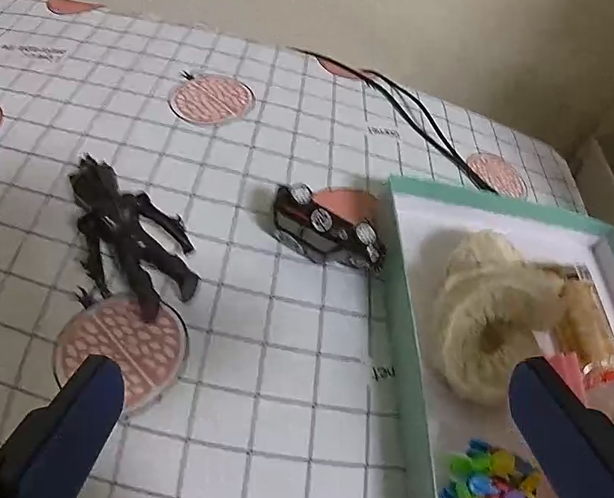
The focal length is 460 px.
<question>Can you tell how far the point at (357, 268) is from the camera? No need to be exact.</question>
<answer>28 centimeters</answer>
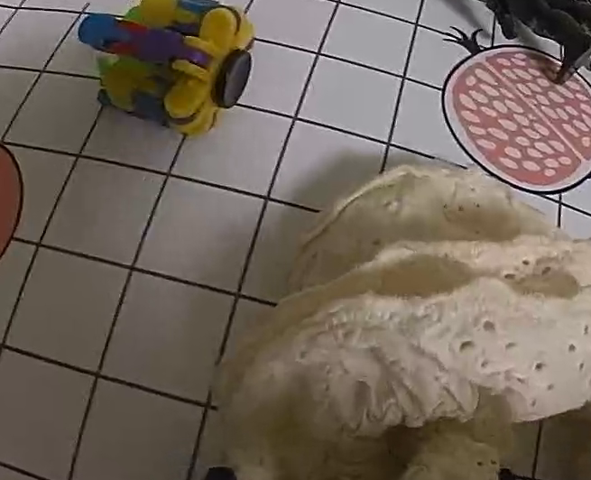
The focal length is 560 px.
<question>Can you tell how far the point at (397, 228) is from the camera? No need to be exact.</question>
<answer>12 centimeters</answer>
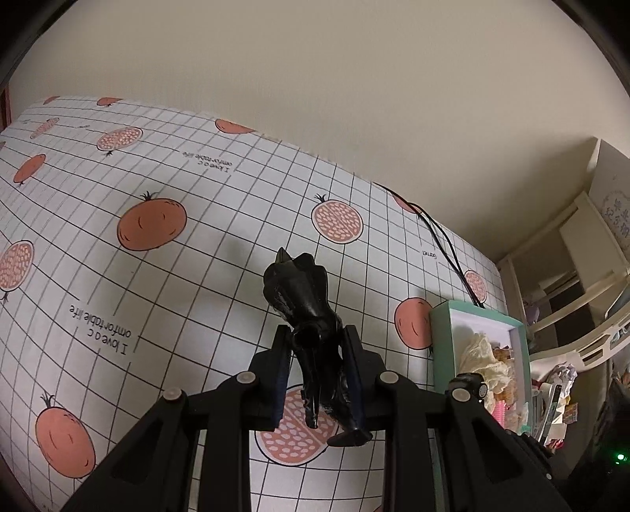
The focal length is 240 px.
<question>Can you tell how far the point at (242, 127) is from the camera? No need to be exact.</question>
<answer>30 centimeters</answer>
